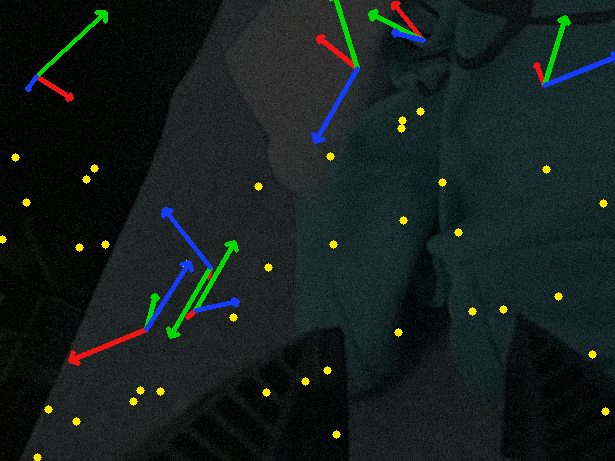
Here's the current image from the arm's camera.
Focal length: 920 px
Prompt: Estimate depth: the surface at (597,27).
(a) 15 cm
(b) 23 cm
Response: b

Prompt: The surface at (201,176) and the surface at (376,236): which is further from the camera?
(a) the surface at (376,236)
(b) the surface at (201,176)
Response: b

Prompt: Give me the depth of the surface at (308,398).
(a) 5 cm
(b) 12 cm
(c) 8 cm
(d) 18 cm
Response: b

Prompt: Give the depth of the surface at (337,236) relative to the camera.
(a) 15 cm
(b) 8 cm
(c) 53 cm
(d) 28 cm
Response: d

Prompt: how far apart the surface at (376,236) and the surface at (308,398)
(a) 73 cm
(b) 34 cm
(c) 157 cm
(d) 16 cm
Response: d

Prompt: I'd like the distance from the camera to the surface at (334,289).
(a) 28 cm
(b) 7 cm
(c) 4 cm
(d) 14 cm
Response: a

